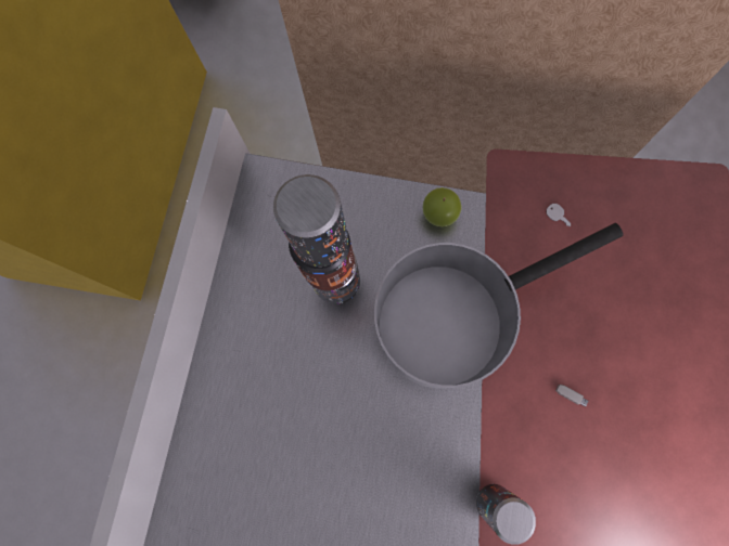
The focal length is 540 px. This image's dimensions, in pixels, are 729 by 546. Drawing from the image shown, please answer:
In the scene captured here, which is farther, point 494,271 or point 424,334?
point 424,334

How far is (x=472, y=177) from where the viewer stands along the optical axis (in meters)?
1.588

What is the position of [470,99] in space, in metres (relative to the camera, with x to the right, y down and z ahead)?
(0.239, -0.391, 1.206)

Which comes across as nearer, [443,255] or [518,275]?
[518,275]

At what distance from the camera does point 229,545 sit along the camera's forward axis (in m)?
0.784

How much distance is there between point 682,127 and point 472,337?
1560 mm

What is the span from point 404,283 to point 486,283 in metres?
0.129

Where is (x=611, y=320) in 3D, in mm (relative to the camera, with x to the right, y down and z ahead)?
(392, 75, 835)

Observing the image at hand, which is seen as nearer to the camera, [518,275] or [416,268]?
[518,275]

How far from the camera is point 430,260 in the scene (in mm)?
826

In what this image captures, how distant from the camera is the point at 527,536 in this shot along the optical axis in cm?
64.5

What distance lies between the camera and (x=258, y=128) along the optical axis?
6.352 ft

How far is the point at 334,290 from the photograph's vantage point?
2.504ft

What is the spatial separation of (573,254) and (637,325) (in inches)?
8.20

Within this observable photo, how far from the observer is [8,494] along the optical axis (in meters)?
1.678

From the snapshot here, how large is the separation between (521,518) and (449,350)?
26.2 cm

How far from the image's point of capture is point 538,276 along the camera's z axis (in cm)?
73.9
